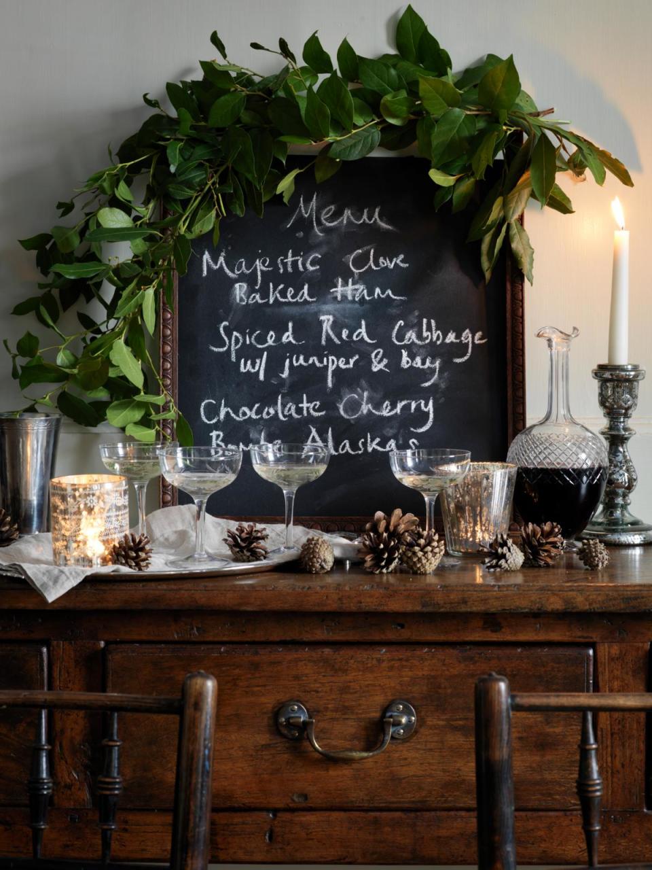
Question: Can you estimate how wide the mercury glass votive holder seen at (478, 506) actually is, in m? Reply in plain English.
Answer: Best guess: 0.09 m.

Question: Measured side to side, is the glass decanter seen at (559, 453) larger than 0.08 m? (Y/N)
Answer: Y.

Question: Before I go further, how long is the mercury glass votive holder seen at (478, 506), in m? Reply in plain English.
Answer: Roughly 0.13 m.

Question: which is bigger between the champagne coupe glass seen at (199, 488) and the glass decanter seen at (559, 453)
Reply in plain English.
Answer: The glass decanter, at its longest.

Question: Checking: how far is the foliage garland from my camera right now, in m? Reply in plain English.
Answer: Maybe 1.86 m.

